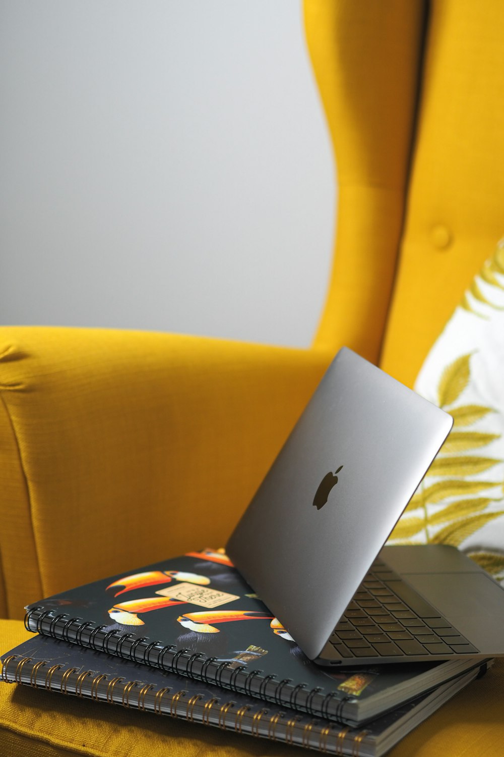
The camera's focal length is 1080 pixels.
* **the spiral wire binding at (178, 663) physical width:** 1.6 centimeters
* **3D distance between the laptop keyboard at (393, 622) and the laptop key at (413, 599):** 4.9 centimeters
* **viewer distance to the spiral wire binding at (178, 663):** 68.3 centimeters
